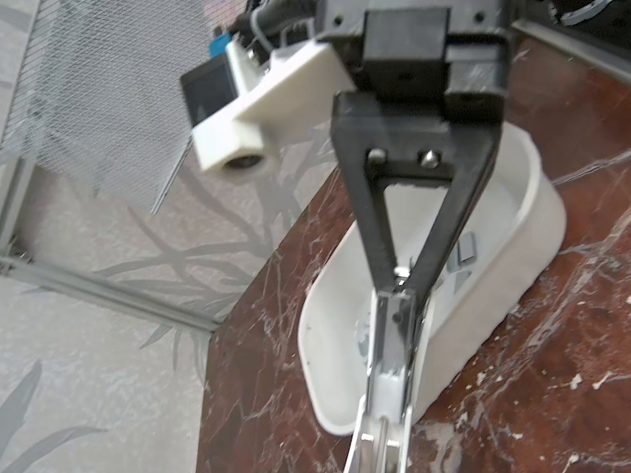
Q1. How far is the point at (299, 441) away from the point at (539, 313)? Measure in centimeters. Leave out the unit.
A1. 29.6

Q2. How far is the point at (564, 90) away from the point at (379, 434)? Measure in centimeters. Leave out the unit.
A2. 30.4

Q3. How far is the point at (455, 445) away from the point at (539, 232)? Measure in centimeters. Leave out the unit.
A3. 15.3

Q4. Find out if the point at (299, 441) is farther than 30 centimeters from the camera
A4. Yes

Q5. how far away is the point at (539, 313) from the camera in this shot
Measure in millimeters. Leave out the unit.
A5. 240

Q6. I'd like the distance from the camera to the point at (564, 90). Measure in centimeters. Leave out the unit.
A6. 30.3

